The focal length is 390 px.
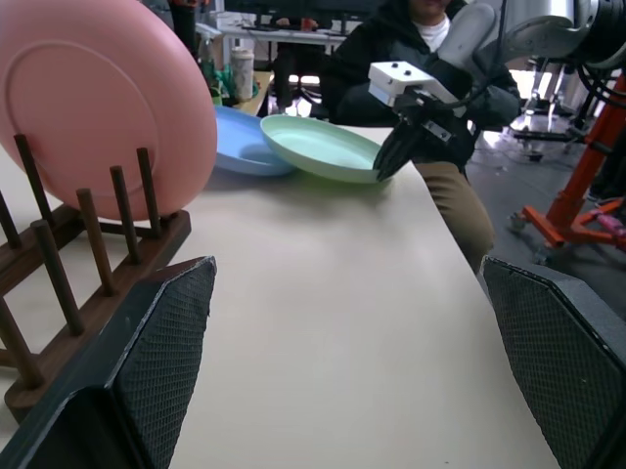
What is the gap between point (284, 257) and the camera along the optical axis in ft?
1.146

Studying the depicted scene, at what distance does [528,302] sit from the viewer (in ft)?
0.258

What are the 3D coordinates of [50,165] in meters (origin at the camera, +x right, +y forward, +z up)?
(-0.227, 0.326, 0.061)

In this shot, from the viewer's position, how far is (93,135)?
1.004 feet

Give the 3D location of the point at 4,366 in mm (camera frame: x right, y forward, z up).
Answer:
(-191, 234, -80)

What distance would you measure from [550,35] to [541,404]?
406 mm

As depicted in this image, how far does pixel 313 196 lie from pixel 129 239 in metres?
0.219

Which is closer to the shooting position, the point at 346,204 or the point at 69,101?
the point at 69,101

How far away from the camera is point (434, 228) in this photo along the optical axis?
0.410m

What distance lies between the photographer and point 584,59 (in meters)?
0.388

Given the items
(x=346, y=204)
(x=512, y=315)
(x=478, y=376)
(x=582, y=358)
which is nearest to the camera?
(x=582, y=358)

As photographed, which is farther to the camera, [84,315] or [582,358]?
[84,315]

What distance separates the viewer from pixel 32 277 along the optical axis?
0.303 meters

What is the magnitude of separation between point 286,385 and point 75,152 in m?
0.256

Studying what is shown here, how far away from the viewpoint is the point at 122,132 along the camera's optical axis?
300mm

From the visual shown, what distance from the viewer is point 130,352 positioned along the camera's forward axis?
6.0 centimetres

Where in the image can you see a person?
[377,63]

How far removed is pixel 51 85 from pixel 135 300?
298mm
